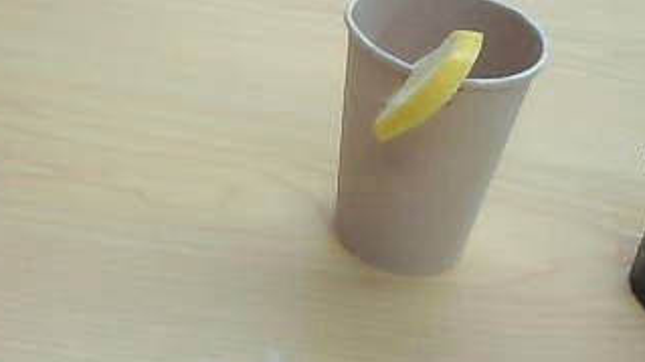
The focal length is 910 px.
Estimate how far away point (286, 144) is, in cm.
41.7
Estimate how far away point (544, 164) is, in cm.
43.2
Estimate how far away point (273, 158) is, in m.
0.406
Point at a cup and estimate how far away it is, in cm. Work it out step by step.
Location: (409, 193)
Edge pixels: (341, 124), (509, 134)
Span in pixels = √((509 − 341)² + (134 − 124)²) = 168 px
Physical span ≈ 6.0 cm
Depth = focal length × physical span ÷ span in pixels = 910 × 6.0 ÷ 168 = 32.5 cm
